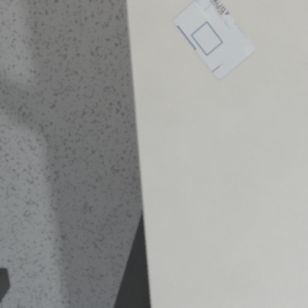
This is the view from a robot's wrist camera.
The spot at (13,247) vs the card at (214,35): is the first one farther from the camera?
yes
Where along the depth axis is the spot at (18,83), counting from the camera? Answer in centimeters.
roughly 117.8cm
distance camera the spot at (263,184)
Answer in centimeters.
roughly 37.6cm
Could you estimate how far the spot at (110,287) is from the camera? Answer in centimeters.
roughly 131.2cm
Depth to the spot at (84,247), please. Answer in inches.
roughly 50.6in
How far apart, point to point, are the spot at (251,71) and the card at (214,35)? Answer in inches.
roughly 2.3in
